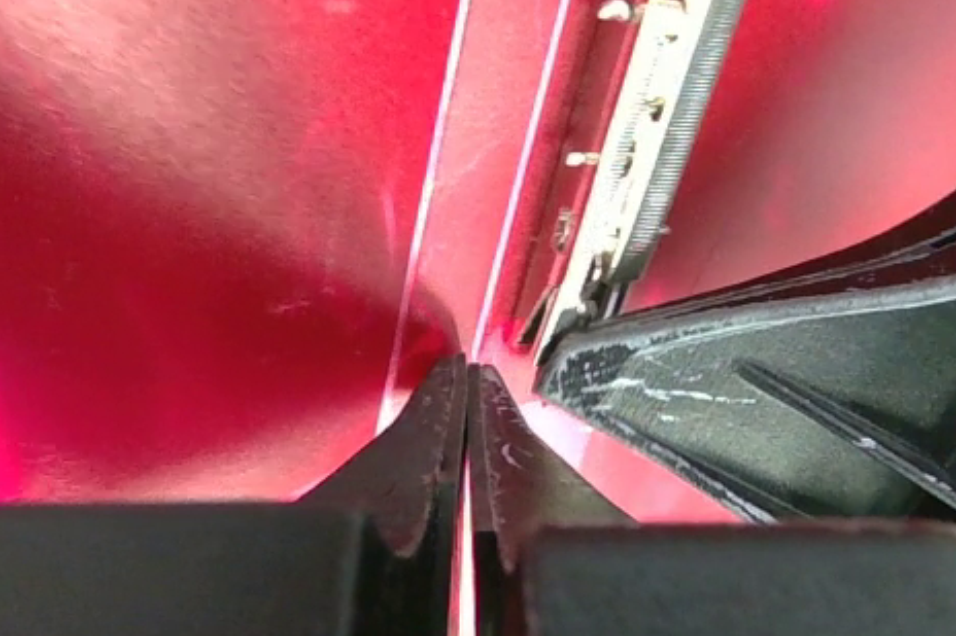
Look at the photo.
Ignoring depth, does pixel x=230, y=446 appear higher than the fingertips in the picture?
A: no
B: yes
A
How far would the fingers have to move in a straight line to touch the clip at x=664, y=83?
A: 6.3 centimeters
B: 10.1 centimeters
A
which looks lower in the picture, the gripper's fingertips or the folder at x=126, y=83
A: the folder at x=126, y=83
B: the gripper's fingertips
B
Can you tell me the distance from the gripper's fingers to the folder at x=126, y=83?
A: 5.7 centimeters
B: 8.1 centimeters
B
